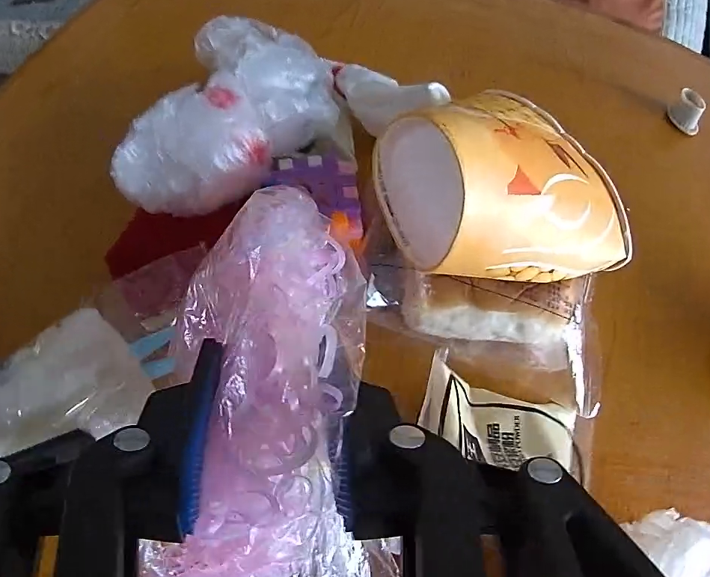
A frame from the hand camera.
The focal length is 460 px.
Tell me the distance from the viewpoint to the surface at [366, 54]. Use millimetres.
294 mm
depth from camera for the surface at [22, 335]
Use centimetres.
18.8 cm
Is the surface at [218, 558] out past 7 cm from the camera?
yep
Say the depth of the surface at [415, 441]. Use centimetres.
8.3 cm
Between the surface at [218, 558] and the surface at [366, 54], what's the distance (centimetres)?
30.7 cm
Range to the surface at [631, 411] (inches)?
7.5 in
